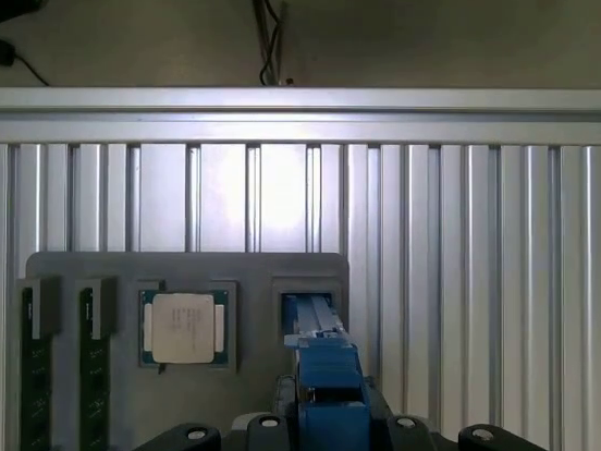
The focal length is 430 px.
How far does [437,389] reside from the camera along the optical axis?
0.279 m

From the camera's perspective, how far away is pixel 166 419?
0.882ft

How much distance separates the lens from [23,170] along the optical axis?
276mm

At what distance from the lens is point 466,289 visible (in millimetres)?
282

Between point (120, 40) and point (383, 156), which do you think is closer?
point (383, 156)

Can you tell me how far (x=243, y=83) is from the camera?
43.43 inches

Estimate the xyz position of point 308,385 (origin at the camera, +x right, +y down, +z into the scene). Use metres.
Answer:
(0.002, 0.043, 0.116)

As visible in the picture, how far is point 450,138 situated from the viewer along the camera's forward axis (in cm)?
28.3

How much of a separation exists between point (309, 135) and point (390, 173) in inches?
2.30

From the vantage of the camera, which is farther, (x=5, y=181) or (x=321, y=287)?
(x=5, y=181)

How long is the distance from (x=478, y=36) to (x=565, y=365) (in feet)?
3.505

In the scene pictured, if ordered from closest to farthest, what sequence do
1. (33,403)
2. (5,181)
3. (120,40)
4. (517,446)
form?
1. (517,446)
2. (33,403)
3. (5,181)
4. (120,40)

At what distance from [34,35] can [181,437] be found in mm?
1314

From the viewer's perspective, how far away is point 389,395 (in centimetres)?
27.8

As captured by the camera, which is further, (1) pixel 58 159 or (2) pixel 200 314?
(1) pixel 58 159

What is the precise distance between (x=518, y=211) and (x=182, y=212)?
0.726 ft

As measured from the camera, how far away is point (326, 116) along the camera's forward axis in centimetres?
28.5

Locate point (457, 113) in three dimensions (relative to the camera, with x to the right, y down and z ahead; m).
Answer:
(0.105, -0.075, 0.287)

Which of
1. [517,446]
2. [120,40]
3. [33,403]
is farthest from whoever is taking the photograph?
[120,40]

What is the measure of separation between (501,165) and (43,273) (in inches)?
12.03

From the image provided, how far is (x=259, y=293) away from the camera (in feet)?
0.889

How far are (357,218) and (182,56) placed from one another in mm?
990

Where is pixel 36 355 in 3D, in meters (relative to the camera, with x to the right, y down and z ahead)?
(-0.160, 0.079, 0.254)
